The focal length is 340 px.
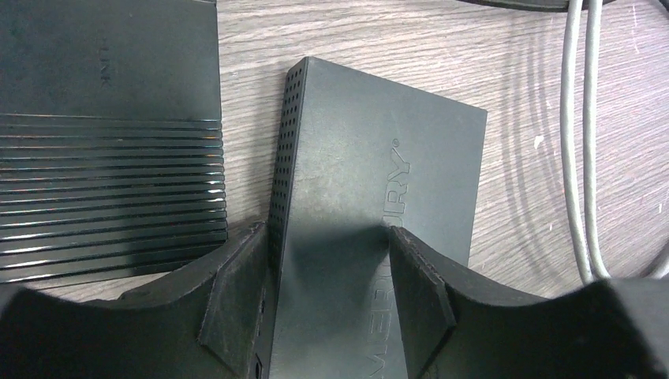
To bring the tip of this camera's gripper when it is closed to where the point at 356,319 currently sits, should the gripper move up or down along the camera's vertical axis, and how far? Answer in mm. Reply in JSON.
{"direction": "down", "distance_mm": 36}

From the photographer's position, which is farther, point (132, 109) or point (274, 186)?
point (274, 186)

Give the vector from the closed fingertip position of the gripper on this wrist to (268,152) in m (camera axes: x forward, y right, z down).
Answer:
(0.001, -0.026, -0.035)

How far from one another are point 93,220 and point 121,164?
0.062 ft

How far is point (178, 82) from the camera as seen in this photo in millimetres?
112

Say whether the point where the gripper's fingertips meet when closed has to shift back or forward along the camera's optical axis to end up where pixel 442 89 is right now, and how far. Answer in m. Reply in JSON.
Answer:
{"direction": "forward", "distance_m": 0.041}

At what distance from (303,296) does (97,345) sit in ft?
0.30

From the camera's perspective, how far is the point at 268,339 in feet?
0.44

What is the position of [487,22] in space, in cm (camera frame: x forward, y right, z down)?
(20.2, 9.2, -10.1)

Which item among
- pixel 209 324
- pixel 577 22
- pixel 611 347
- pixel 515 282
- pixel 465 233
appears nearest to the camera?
pixel 611 347

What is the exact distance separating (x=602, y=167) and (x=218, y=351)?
1.001 feet

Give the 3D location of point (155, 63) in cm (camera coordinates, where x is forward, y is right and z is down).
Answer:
(10.8, -5.7, -4.1)

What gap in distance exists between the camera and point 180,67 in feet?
0.37

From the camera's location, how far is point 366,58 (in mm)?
168

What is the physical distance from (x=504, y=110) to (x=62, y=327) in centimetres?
23.2

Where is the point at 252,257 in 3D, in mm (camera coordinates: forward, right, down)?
(119, -29, 23)

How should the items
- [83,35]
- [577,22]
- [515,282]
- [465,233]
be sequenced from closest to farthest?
1. [83,35]
2. [465,233]
3. [577,22]
4. [515,282]

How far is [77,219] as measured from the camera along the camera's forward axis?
10.2 cm

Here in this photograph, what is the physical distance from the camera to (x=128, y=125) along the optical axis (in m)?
0.11

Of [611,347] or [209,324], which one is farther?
[209,324]

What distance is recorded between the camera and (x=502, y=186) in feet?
0.71

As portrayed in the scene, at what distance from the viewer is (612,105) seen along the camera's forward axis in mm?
266

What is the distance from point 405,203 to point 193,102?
93 millimetres

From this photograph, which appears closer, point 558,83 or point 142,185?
point 142,185

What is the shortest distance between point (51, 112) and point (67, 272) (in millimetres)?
47

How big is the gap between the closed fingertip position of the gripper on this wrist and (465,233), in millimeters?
69

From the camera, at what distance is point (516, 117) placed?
218 millimetres
